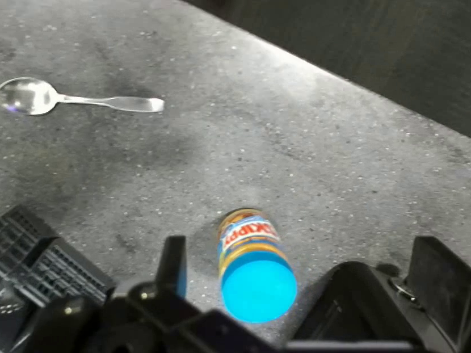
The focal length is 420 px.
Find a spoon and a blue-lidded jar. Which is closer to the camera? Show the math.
Spoon: at (82, 100), depth ≈ 45.4 cm
Blue-lidded jar: at (255, 267), depth ≈ 38.9 cm
Depths: 38.9 < 45.4
Answer: blue-lidded jar
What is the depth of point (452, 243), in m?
0.540
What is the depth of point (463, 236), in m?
0.537
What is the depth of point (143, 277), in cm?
54.1
